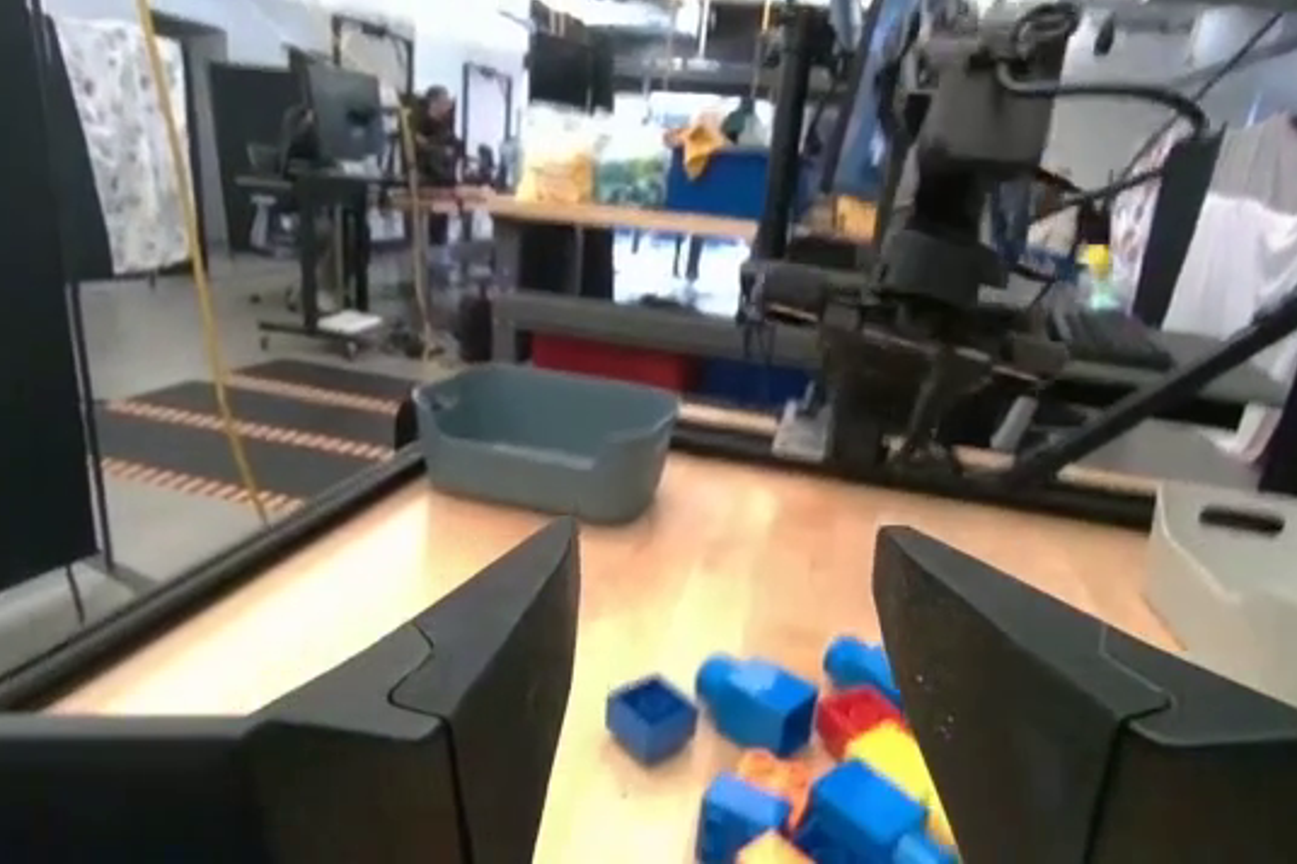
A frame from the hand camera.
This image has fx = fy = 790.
The real-world width of the blue block seen at (652,715) is close to 0.04 metres.
